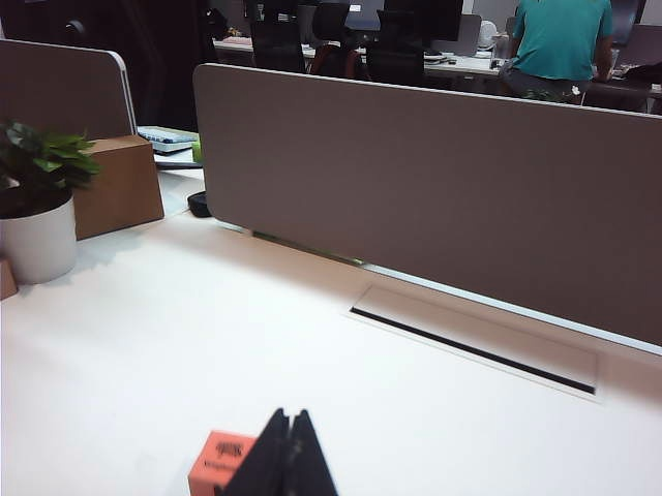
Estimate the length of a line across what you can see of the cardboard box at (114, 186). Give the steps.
Physical size ≈ 18.9 cm
Opposite edges: (106, 139), (121, 228)
Size in pixels = sqrt((121 - 106)^2 + (228 - 139)^2) = 90 px
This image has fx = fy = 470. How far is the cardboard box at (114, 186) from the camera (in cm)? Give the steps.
Depth = focal length * physical size / size in pixels = 470 * 18.9 / 90 = 98.7 cm
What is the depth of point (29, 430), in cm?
55.7
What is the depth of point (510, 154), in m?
0.671
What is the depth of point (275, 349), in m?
0.694
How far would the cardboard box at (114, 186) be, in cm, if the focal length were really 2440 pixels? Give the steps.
Depth = focal length * physical size / size in pixels = 2440 * 18.9 / 90 = 512.4 cm
